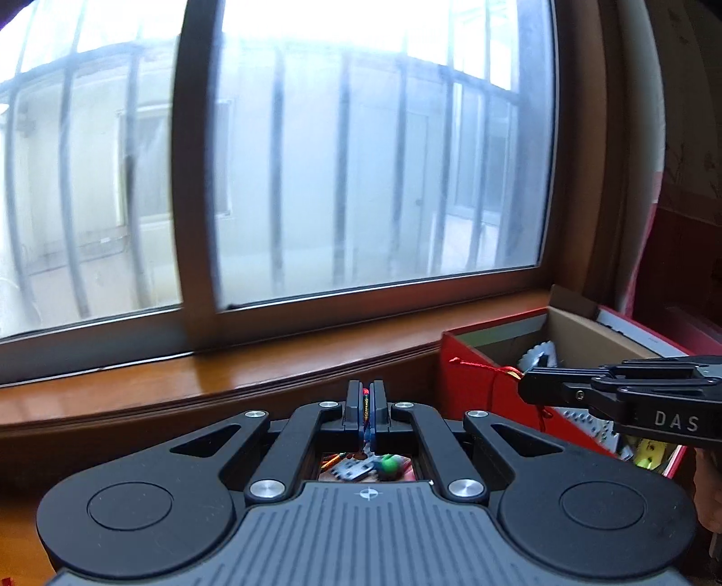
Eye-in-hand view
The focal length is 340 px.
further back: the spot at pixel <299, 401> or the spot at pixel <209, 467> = spot at pixel <299, 401>
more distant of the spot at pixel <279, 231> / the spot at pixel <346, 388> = spot at pixel <279, 231>
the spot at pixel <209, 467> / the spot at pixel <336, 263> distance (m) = 0.476
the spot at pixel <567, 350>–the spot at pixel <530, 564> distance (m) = 0.561
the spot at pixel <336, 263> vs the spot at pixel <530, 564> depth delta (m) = 0.489
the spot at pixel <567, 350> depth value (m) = 0.504
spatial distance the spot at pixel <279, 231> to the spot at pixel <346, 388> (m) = 0.241
